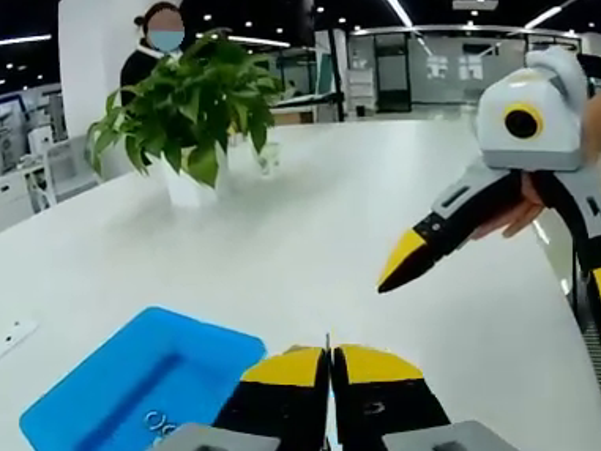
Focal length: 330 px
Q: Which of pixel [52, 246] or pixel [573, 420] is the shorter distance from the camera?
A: pixel [573, 420]
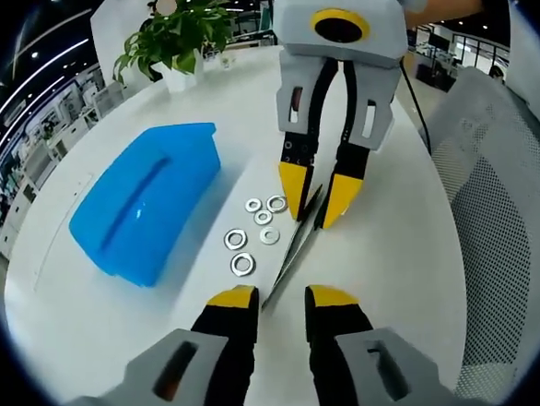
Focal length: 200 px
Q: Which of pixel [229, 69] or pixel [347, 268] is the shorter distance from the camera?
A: pixel [347, 268]
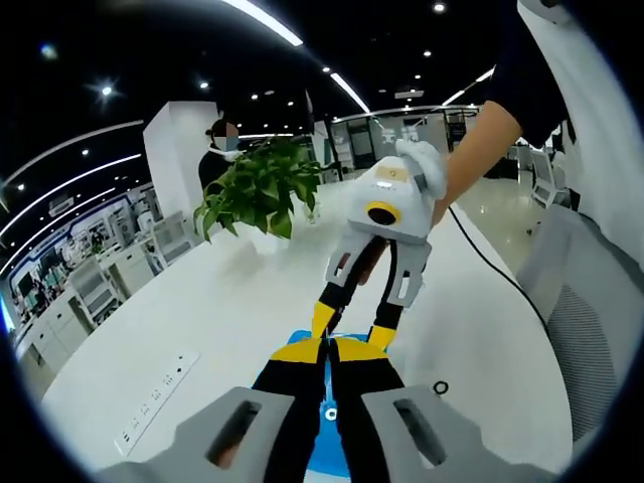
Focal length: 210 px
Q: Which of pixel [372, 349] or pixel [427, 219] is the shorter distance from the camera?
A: pixel [372, 349]
